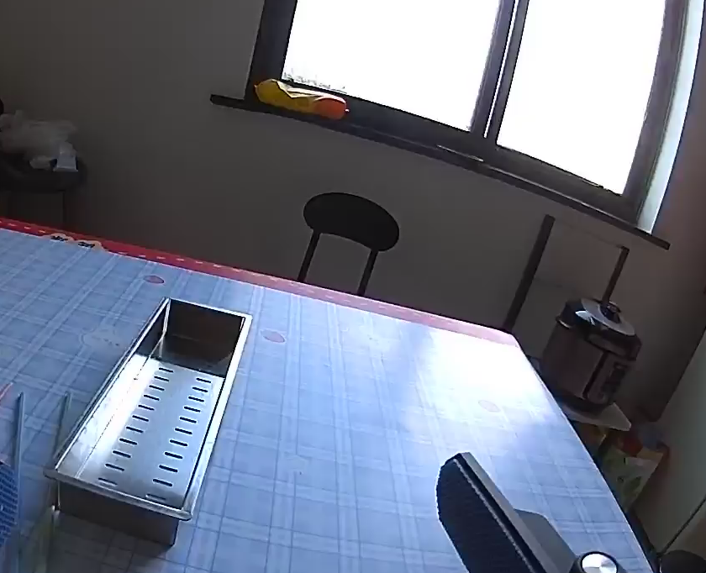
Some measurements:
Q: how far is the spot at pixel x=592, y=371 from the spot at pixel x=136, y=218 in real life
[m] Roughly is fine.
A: 1.4 metres.
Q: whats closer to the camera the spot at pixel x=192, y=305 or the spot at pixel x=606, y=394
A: The spot at pixel x=192, y=305.
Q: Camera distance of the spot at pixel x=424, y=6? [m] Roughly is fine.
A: 1.4 metres.
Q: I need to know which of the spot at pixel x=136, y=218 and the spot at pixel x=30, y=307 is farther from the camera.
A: The spot at pixel x=136, y=218.
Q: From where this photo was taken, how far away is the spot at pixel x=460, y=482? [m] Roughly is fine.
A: 0.1 metres.
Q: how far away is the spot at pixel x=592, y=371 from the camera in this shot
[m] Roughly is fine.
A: 1.3 metres.
